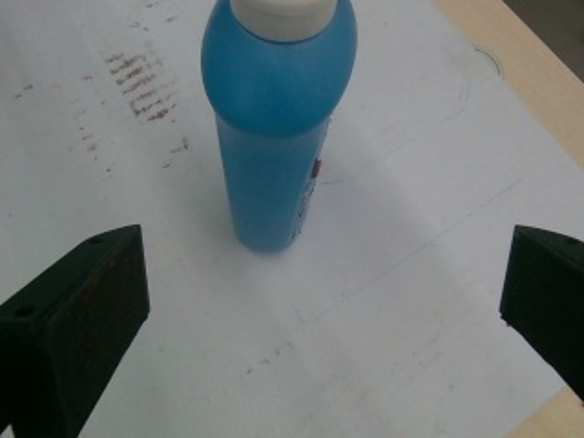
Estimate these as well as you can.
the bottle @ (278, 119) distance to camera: 12.8 cm.
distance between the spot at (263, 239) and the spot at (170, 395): 11.1 cm.
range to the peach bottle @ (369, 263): Peach bottle not visible.
